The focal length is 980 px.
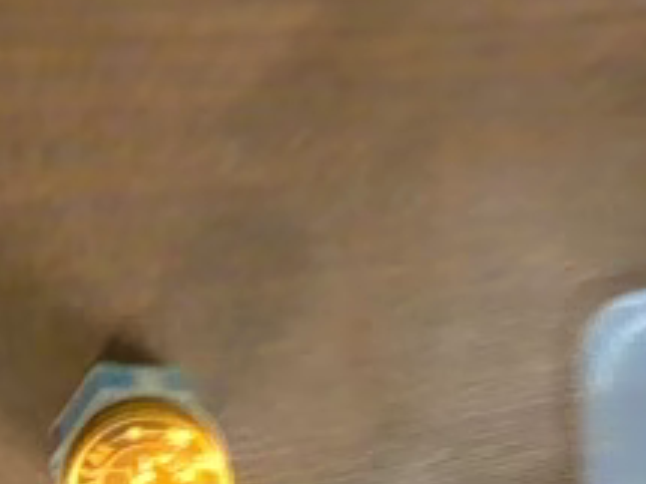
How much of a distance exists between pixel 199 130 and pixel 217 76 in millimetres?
15

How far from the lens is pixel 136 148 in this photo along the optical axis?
0.262 metres

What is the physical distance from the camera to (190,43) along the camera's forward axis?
0.866ft

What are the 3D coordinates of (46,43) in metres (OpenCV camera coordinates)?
(-0.074, -0.053, 0.253)

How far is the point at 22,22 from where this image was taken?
9.88 inches

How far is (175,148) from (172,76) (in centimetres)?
1.9

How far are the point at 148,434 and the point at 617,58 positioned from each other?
0.177 metres

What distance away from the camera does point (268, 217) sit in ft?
0.900

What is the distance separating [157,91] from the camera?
262 millimetres

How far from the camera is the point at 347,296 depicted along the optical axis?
283mm

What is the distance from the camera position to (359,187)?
0.921 feet

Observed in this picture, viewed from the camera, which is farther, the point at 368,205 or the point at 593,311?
the point at 593,311

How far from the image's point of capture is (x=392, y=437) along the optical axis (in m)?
0.290

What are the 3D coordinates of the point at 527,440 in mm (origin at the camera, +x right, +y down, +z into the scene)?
(60, 60, 302)

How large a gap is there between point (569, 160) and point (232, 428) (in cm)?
12.5

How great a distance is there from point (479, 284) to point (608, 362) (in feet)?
0.158

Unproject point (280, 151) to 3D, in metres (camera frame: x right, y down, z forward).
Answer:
(-0.013, -0.025, 0.274)

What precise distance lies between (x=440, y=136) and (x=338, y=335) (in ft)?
0.208

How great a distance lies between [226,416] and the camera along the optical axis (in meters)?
0.276

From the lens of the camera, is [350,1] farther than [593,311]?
No

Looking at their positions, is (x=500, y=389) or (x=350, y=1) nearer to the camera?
(x=350, y=1)
